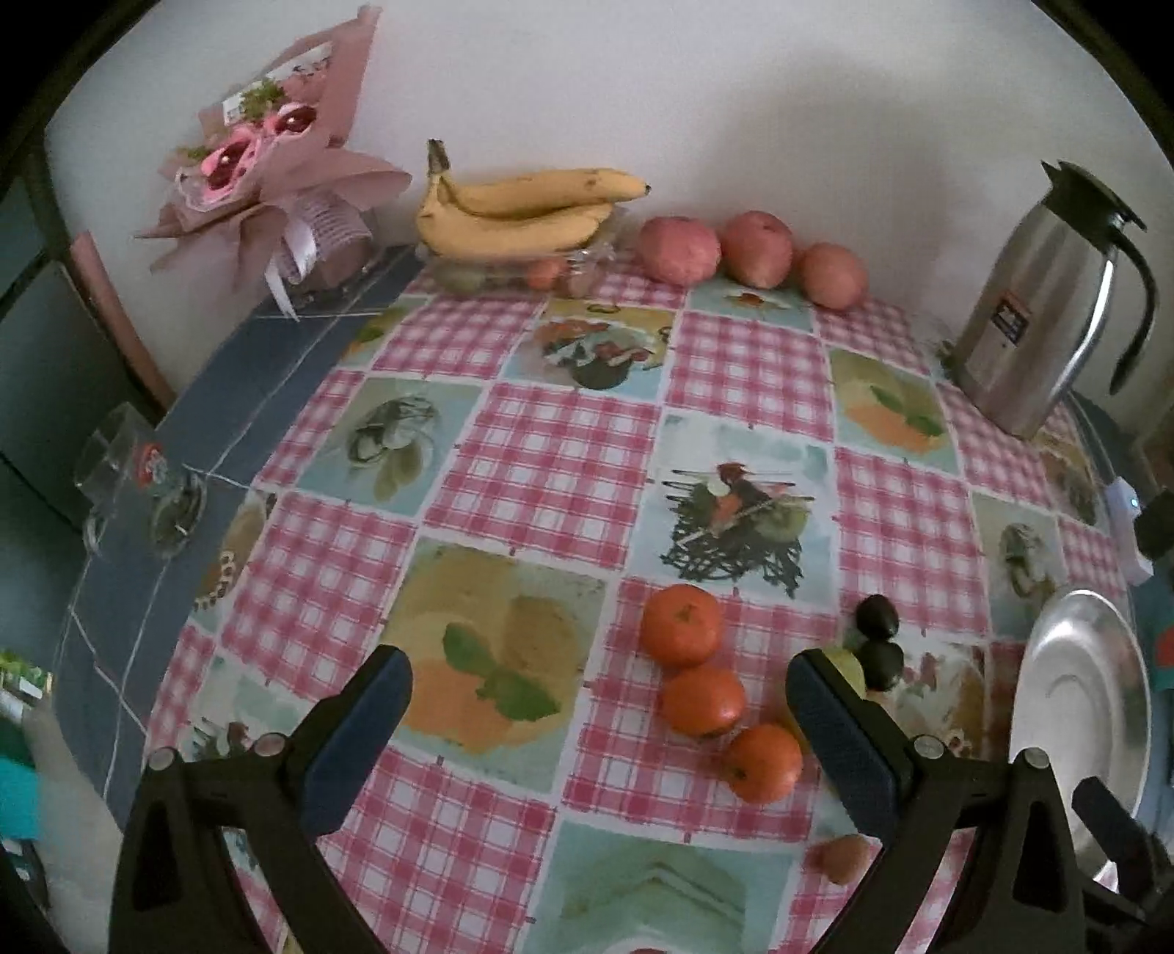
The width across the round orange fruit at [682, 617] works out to 3.8cm.
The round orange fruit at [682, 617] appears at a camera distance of 19.5cm.
